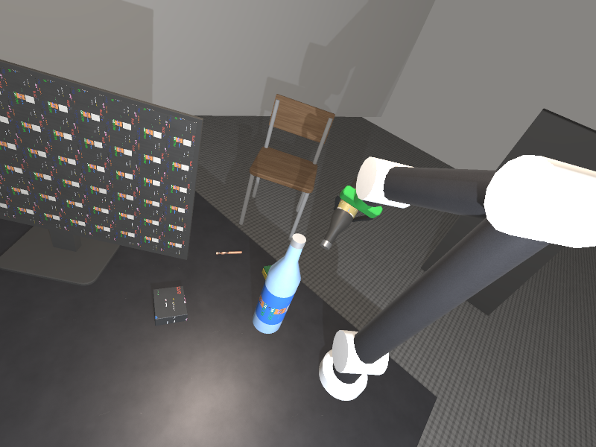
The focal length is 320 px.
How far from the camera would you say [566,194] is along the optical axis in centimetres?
30.6

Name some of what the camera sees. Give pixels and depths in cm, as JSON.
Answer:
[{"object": "box", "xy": [169, 305], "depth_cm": 76.4}, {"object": "bottle", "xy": [279, 288], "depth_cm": 70.6}, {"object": "monitor", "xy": [91, 175], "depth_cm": 66.9}]

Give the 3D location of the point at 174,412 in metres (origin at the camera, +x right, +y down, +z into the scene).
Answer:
(-0.241, 0.370, 0.625)

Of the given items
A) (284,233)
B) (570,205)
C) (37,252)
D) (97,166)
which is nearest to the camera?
(570,205)

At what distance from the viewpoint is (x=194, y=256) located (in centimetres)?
93.7

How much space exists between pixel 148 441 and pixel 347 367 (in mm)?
396

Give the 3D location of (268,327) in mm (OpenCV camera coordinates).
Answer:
(-73, 259, 796)

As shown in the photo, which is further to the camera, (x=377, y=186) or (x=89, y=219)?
(x=89, y=219)

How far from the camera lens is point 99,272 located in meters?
0.798

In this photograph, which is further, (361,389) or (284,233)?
(284,233)

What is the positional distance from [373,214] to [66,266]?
765 mm

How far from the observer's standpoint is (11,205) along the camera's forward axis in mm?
724

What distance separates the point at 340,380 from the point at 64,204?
2.439 ft

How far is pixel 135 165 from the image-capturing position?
0.651 metres

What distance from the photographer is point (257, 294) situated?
2.947 feet

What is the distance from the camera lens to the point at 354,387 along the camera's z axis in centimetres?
73.3

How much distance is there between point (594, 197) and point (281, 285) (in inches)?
20.95

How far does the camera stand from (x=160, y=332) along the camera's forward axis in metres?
0.737
